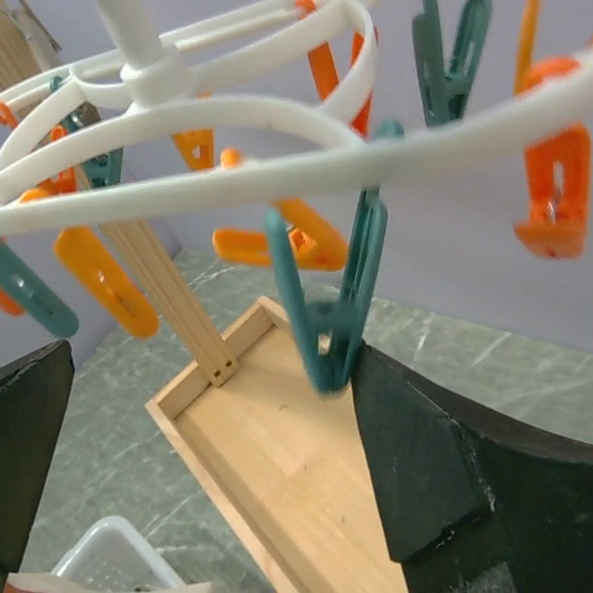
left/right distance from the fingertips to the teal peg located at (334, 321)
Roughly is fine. 3 cm to the right
